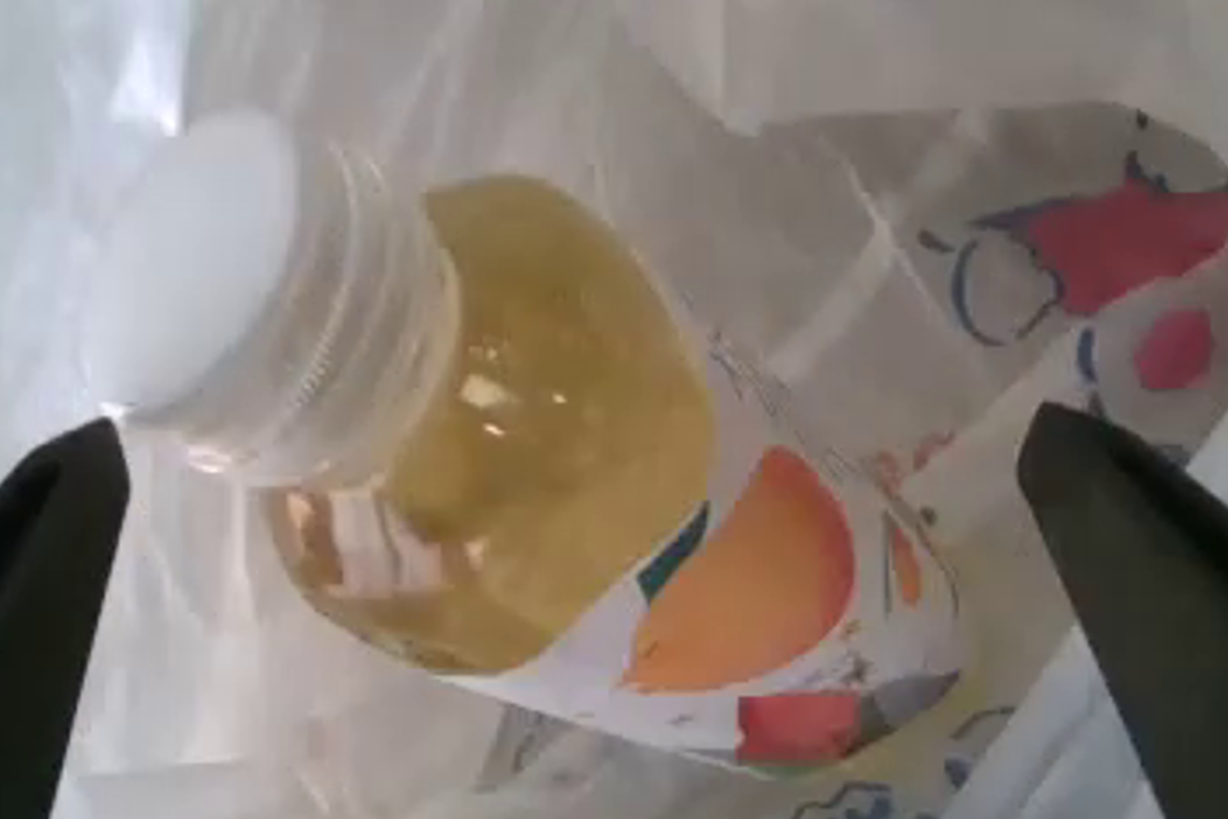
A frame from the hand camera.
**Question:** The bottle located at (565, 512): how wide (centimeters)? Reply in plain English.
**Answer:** Side to side, the width of the bottle located at (565, 512) is about 5.8 centimeters.

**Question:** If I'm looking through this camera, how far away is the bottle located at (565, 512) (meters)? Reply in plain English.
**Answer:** The range from the camera to the bottle located at (565, 512) is 0.138 meters.

